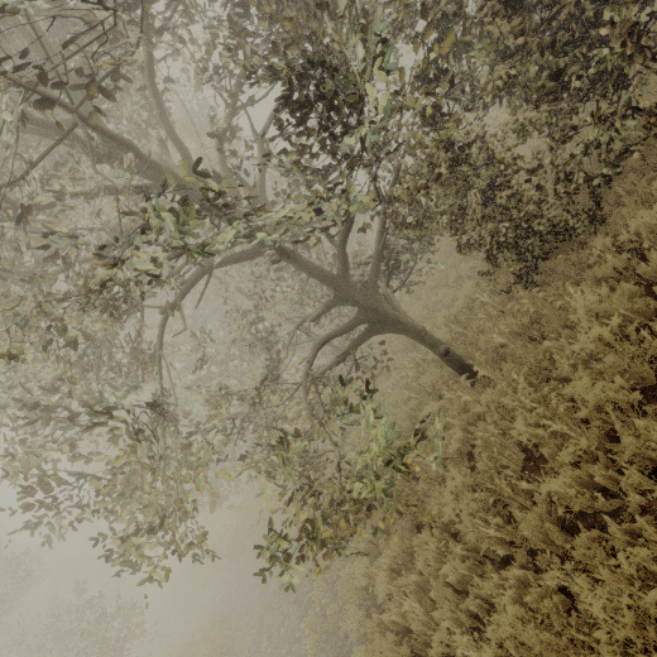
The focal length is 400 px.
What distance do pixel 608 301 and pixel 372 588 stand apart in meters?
5.25

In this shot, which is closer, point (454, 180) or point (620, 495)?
point (620, 495)

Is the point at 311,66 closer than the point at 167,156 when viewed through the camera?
Yes

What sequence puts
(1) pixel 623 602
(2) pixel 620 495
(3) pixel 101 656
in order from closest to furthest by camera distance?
(1) pixel 623 602 < (2) pixel 620 495 < (3) pixel 101 656

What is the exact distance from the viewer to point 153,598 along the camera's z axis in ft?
105

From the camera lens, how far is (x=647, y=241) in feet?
16.6

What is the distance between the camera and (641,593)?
109 inches

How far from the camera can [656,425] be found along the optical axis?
337 centimetres

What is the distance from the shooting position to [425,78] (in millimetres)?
5551

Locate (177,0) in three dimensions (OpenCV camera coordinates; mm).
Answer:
(-1746, -3747, 4897)

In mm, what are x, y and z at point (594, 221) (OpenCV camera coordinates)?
(3837, -1515, 6063)

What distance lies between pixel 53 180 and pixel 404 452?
525 centimetres

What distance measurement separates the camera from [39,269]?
6.51m

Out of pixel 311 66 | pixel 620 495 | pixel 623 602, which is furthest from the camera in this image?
pixel 620 495

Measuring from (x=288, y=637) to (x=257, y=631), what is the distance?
7.37 ft

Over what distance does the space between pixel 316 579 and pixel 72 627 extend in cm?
1052

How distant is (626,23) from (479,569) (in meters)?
5.80

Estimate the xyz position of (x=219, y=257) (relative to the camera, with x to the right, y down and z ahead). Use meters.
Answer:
(-1.05, -0.67, 3.92)

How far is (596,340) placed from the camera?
183 inches

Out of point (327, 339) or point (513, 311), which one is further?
point (513, 311)

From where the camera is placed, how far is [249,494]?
17.6 meters

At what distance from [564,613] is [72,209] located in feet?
20.6

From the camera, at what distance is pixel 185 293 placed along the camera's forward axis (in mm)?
5875
